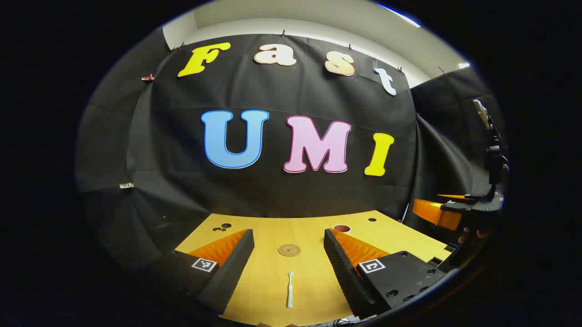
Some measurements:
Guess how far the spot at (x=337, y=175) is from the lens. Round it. The depth is 78 centimetres.
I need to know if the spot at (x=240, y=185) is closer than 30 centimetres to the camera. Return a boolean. false
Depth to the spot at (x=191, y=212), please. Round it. 65 centimetres from the camera.
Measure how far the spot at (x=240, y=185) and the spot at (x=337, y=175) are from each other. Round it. Estimated: 53 centimetres.
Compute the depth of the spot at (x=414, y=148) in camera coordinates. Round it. The spot at (x=414, y=148) sits about 82 centimetres away.
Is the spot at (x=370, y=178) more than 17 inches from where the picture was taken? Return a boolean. true
